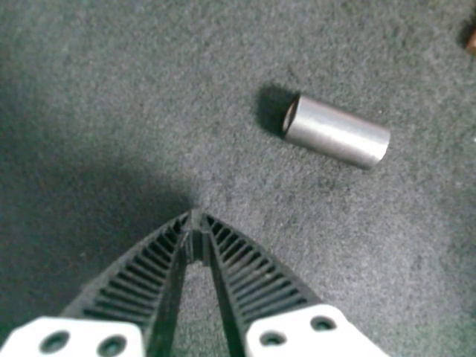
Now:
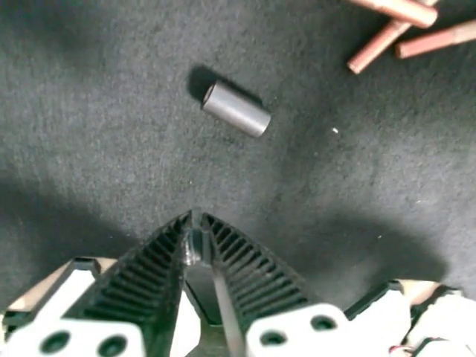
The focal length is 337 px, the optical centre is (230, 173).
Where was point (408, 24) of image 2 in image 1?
out of view
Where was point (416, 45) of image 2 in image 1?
out of view
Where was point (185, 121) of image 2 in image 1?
[260, 168]
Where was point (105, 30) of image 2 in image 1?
[137, 60]
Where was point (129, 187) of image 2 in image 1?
hidden
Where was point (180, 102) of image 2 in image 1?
[249, 141]
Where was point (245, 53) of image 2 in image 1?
[327, 58]
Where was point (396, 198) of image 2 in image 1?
out of view
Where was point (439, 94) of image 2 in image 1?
out of view
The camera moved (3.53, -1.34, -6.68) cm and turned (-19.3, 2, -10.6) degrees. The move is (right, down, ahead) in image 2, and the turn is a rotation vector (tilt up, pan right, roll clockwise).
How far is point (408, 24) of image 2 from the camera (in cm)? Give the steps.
Match in image 1: out of view, so can't triangulate
Estimated depth: about 16.5 cm
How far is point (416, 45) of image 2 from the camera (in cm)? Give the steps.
Match in image 1: out of view, so can't triangulate
Estimated depth: about 17.3 cm
